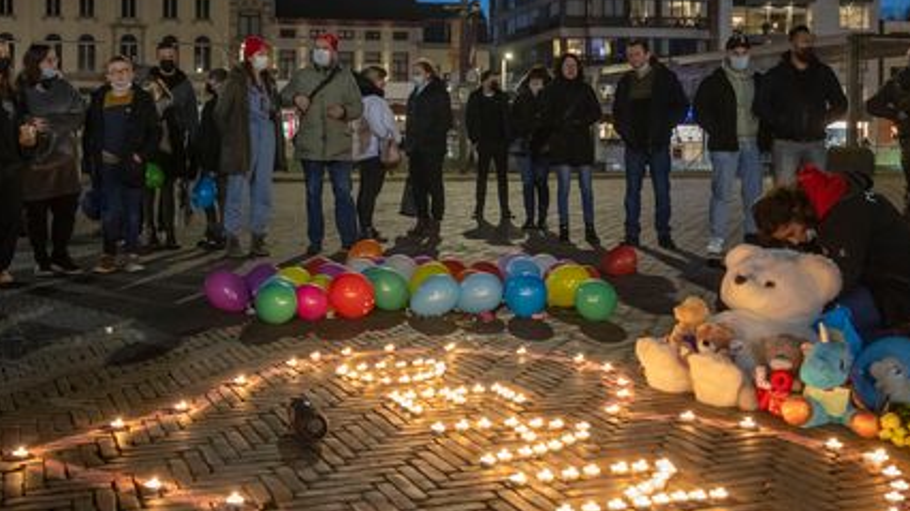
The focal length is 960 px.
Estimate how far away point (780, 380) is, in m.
4.449
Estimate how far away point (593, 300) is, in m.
6.336
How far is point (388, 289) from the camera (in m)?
6.609
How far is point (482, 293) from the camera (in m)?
6.422
